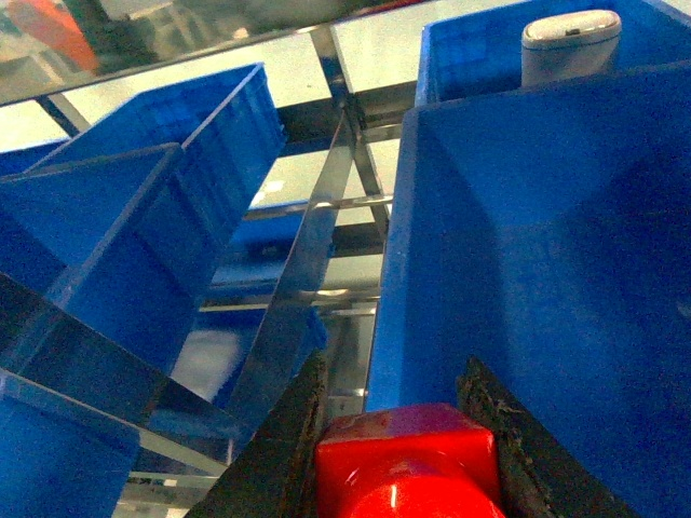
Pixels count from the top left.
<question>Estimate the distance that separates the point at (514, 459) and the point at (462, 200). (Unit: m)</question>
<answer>0.492 m</answer>
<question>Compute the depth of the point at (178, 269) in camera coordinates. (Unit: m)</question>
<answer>0.532 m</answer>
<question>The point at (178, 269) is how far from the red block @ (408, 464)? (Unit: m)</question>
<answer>0.512 m</answer>
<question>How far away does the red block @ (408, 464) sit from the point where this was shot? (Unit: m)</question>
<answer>0.073 m</answer>
